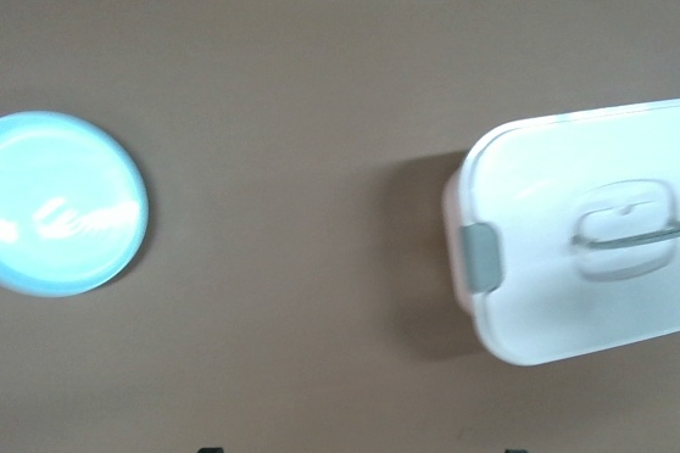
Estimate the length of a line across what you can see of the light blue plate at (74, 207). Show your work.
Physical size ≈ 18.2 cm
Edges: (74, 118), (74, 294)
Size in pixels = 294 - 118 = 176 px
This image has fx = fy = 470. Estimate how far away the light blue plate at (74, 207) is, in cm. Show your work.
Depth = focal length * physical size / size in pixels = 470 * 18.2 / 176 = 48.6 cm
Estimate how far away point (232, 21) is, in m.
0.508
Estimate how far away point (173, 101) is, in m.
0.508
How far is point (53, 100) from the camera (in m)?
0.486
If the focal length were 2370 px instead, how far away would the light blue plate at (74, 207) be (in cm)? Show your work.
Depth = focal length * physical size / size in pixels = 2370 * 18.2 / 176 = 245.1 cm
